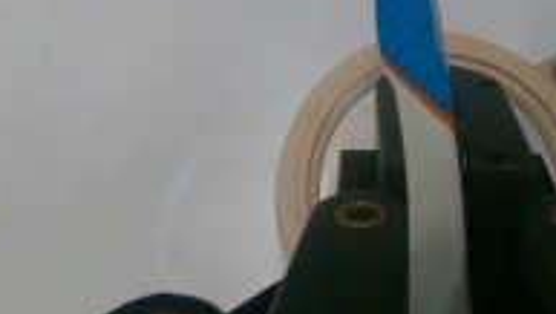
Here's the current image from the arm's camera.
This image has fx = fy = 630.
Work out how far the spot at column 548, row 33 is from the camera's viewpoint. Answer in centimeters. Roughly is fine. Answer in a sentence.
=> In camera coordinates, the spot at column 548, row 33 has a depth of 25 cm.
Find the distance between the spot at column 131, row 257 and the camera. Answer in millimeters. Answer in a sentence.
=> Looking through the camera, the spot at column 131, row 257 is about 235 mm away.
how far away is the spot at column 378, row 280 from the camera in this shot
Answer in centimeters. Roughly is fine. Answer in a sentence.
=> Looking through the camera, the spot at column 378, row 280 is about 7 cm away.
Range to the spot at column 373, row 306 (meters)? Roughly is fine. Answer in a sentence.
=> The distance between the lens and the spot at column 373, row 306 is 0.06 m.
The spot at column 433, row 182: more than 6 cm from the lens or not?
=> Yes
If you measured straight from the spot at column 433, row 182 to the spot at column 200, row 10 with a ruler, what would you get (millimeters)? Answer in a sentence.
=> The distance from the spot at column 433, row 182 to the spot at column 200, row 10 is 179 mm.
